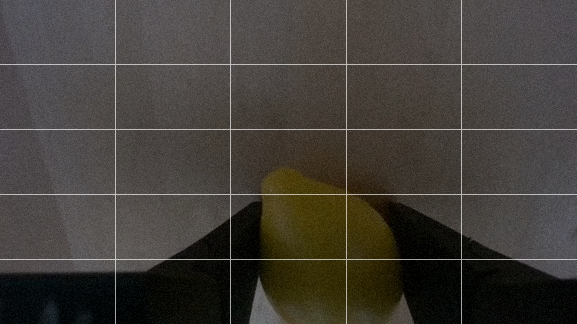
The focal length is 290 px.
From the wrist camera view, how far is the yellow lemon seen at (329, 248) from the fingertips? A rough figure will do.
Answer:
About 3 cm.
